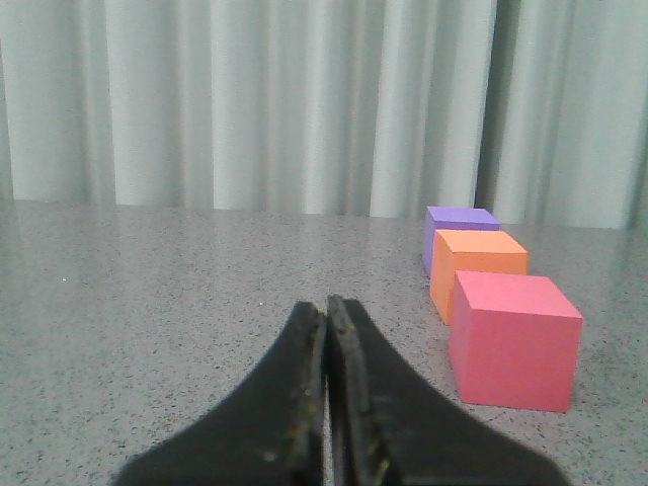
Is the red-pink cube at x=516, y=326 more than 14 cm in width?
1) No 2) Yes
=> 1
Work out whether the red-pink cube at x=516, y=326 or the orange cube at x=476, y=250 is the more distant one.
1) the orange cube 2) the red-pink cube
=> 1
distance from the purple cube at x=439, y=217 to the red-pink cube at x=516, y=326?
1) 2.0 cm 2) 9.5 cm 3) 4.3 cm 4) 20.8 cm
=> 4
